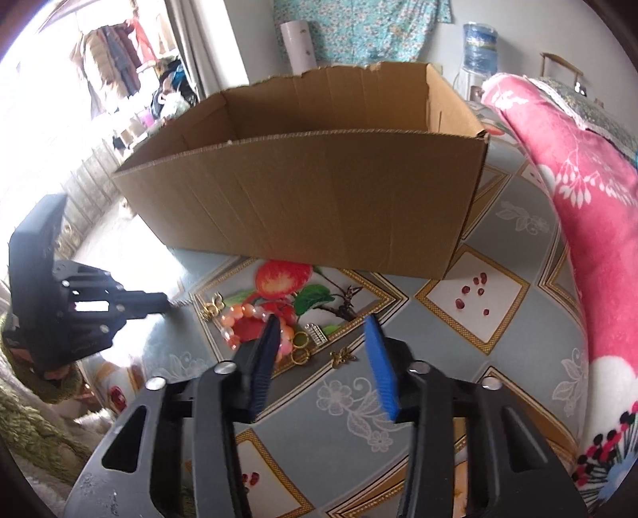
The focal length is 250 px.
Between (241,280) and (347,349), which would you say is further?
(241,280)

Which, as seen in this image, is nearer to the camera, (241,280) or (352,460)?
(352,460)

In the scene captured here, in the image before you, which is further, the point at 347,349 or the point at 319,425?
the point at 347,349

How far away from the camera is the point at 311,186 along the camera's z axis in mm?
113

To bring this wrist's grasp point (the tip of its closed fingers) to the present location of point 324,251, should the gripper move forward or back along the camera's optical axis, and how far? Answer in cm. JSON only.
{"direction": "forward", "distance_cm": 2.9}

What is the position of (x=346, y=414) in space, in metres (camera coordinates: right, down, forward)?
(0.012, 0.084, 0.117)

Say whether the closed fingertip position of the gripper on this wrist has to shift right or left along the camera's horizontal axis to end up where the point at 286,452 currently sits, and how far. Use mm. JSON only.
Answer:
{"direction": "left", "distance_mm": 23}

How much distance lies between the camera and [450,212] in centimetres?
10.3

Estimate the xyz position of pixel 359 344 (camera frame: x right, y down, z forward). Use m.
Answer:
(0.020, 0.049, 0.141)

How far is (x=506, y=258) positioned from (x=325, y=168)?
14.7cm

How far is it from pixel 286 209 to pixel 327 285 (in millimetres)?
63

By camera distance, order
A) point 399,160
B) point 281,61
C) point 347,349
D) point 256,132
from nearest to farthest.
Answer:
1. point 399,160
2. point 347,349
3. point 256,132
4. point 281,61

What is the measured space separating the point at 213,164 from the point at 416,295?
0.144 metres

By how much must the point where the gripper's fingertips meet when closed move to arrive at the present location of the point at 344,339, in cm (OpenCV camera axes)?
(1.0, 1.0, 1.5)

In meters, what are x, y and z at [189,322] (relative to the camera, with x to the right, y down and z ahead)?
(-0.110, 0.049, 0.171)

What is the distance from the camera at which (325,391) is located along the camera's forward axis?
12.6 cm

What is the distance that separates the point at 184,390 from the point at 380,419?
0.326ft

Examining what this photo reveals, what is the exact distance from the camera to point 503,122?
286 mm

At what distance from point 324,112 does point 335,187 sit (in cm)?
21.7

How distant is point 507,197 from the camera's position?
0.180 m

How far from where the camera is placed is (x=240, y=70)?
1179mm

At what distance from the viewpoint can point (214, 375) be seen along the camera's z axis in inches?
2.72

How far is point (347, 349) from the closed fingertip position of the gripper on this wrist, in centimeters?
2.2

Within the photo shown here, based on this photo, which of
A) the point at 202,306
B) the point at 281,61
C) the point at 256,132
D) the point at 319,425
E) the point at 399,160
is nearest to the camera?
the point at 399,160

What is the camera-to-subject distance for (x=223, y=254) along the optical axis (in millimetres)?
207

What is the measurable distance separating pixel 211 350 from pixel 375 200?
14.6 centimetres

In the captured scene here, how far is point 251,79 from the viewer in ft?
4.132
